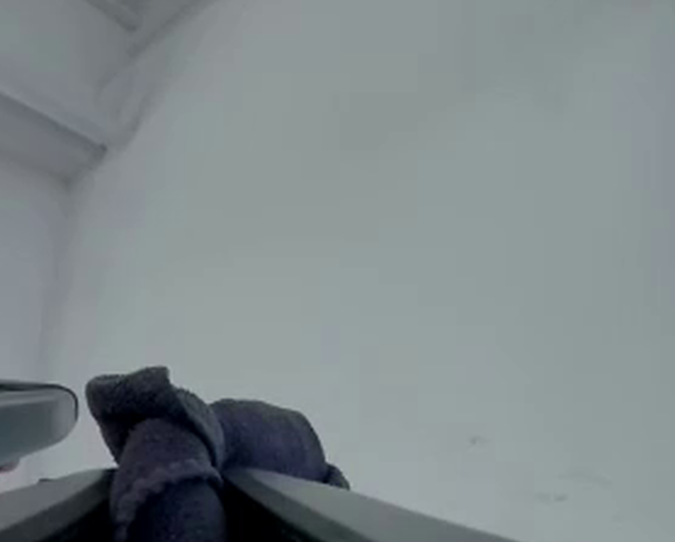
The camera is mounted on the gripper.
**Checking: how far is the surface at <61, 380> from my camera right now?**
I'd estimate 108 cm.

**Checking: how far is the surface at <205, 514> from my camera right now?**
I'd estimate 7 cm.

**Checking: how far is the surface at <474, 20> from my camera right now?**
I'd estimate 76 cm.

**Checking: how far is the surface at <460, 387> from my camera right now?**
I'd estimate 62 cm.

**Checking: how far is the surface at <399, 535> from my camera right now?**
I'd estimate 7 cm.

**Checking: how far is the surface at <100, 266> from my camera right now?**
I'd estimate 116 cm.

